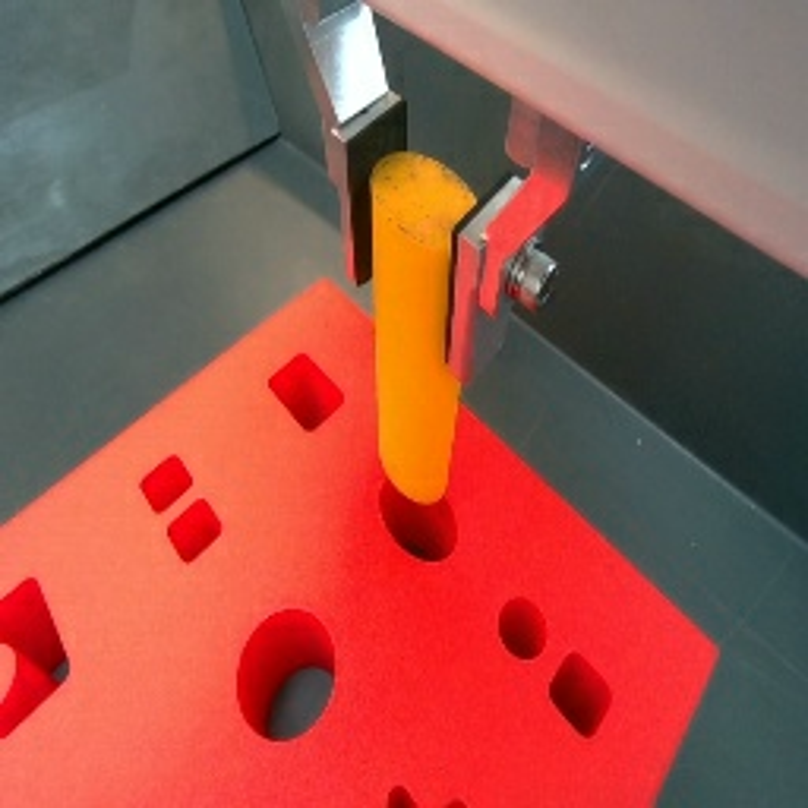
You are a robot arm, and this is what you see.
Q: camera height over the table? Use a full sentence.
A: The camera is 229 mm above the table.
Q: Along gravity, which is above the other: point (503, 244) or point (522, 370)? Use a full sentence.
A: The one that's higher is point (503, 244).
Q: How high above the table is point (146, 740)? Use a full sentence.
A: Relative to the table, the height of point (146, 740) is 50 mm.
